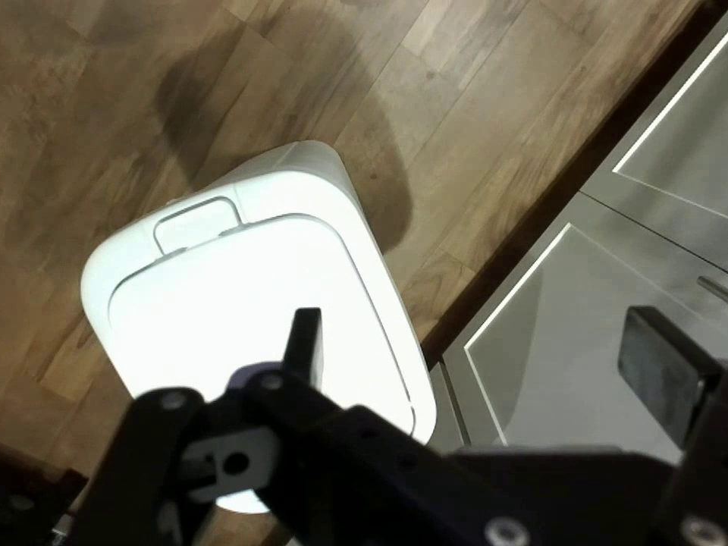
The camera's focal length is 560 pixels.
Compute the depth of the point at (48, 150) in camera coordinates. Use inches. roughly 42.8 inches
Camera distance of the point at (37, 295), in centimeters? roughly 118.4 centimeters
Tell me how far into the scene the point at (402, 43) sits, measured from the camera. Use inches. roughly 41.2 inches
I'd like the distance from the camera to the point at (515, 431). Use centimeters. roughly 79.6 centimeters
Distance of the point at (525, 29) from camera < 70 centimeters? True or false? false
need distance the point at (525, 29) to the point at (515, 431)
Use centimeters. roughly 73.6 centimeters
